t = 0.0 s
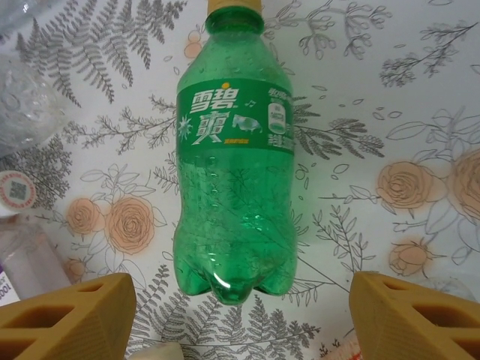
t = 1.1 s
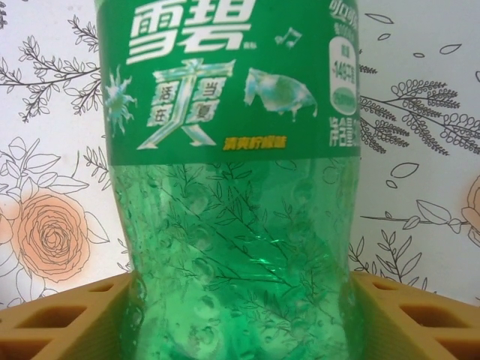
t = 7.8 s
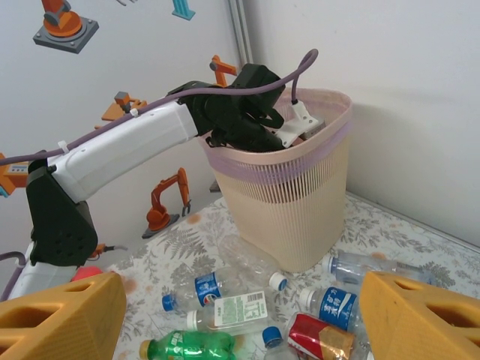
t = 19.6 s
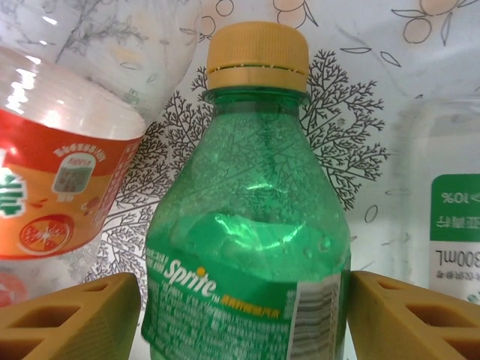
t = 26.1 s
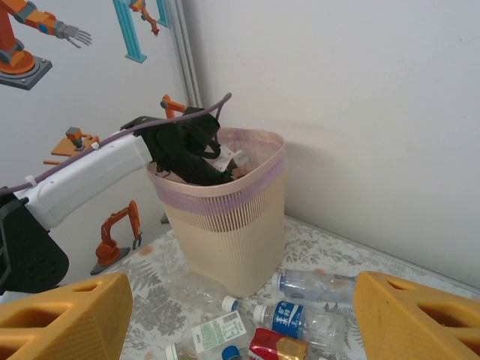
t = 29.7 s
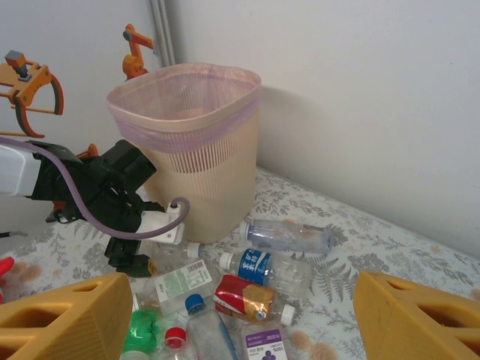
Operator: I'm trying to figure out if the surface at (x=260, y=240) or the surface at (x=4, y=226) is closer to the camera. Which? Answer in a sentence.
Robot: Checking the surface at (x=260, y=240) against the surface at (x=4, y=226), the one with less depth is the surface at (x=260, y=240).
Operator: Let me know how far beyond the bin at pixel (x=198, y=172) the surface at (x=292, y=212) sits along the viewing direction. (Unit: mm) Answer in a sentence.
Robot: Along the optical axis, the surface at (x=292, y=212) is offset behind the bin at pixel (x=198, y=172) by 183 mm.
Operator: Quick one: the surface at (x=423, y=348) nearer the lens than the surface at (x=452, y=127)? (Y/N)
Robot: Y
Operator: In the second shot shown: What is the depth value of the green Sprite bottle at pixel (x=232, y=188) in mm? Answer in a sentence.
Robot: The camera is separated from the green Sprite bottle at pixel (x=232, y=188) by 63 mm.
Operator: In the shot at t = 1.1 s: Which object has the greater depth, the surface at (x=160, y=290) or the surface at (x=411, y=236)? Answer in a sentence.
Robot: As for the surface at (x=160, y=290) and the surface at (x=411, y=236), the farther away is the surface at (x=411, y=236).
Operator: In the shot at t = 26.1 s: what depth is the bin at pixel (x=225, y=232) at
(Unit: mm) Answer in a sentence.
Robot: The range from the camera to the bin at pixel (x=225, y=232) is 556 mm.
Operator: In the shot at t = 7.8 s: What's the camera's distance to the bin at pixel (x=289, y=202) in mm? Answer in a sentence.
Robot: Relative to the camera, the bin at pixel (x=289, y=202) sits at a depth of 493 mm.
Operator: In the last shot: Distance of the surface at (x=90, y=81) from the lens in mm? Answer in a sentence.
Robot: Looking through the camera, the surface at (x=90, y=81) is about 726 mm away.
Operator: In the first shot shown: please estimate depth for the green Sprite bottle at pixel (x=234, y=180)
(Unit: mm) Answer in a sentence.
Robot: The camera sees the green Sprite bottle at pixel (x=234, y=180) at a depth of 129 mm.
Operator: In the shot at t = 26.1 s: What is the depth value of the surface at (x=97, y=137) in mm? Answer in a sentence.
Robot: In camera coordinates, the surface at (x=97, y=137) has a depth of 747 mm.
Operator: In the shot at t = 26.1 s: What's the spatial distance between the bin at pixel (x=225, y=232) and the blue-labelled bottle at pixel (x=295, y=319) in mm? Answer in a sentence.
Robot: Going straight from the bin at pixel (x=225, y=232) to the blue-labelled bottle at pixel (x=295, y=319) covers 196 mm.
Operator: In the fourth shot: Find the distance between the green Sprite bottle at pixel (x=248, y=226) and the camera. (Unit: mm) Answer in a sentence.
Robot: The green Sprite bottle at pixel (x=248, y=226) appears at a camera distance of 67 mm.
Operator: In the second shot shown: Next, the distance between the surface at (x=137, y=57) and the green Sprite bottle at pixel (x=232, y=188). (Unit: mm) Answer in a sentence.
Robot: The estimated distance from the green Sprite bottle at pixel (x=232, y=188) to the surface at (x=137, y=57) is 34 mm.
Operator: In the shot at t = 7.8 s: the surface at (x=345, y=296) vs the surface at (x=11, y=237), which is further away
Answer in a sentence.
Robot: Checking the surface at (x=345, y=296) against the surface at (x=11, y=237), the farther from the camera turns out to be the surface at (x=11, y=237).
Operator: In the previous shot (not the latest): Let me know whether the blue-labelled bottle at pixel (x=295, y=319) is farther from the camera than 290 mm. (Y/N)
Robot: Y
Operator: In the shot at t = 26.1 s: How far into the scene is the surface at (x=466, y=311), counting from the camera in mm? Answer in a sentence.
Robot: The z-distance from the camera to the surface at (x=466, y=311) is 68 mm.
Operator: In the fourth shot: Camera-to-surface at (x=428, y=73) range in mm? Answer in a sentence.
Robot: The estimated depth of the surface at (x=428, y=73) from the camera is 99 mm.
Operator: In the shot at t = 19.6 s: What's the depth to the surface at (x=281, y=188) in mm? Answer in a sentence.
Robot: From where the picture was taken, the surface at (x=281, y=188) is about 73 mm away.
